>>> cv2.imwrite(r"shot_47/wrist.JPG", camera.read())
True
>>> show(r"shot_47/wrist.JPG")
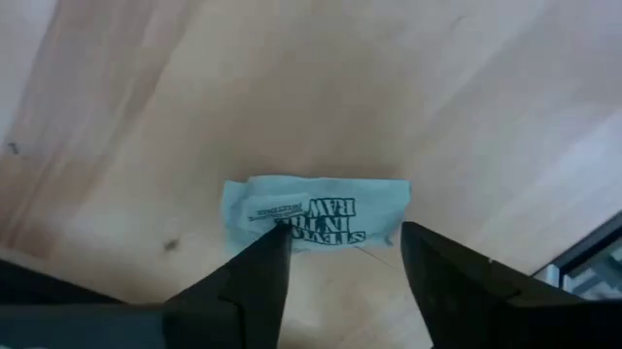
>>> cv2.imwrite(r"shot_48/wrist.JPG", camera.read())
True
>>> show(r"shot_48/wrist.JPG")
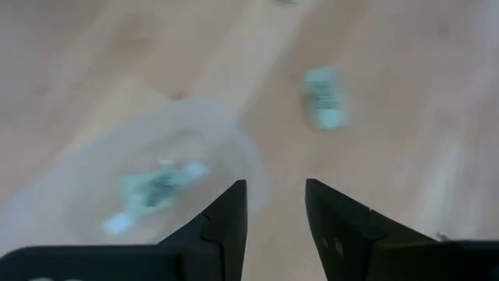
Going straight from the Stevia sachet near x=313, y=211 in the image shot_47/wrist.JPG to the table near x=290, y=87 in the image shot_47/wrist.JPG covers 0.04 m.
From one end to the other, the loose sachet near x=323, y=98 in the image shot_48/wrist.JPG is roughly 0.06 m.
